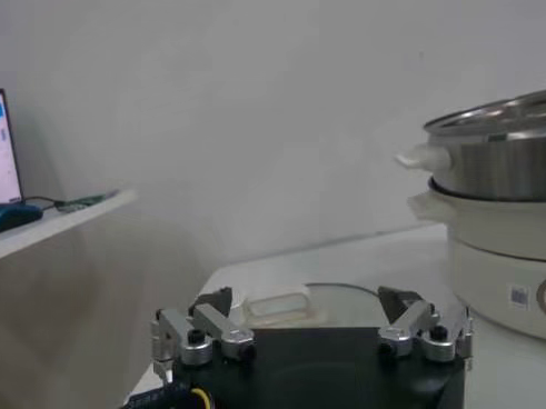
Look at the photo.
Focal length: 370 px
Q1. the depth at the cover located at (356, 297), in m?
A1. The cover located at (356, 297) sits about 0.52 metres away.

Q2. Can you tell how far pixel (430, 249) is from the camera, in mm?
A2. Looks like 609 millimetres.

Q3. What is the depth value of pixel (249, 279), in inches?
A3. Somewhere near 27 inches.

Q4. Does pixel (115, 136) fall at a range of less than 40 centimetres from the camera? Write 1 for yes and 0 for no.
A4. 0

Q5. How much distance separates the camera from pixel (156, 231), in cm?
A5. Estimated at 82 centimetres.

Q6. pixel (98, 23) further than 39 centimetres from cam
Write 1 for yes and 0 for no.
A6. 1

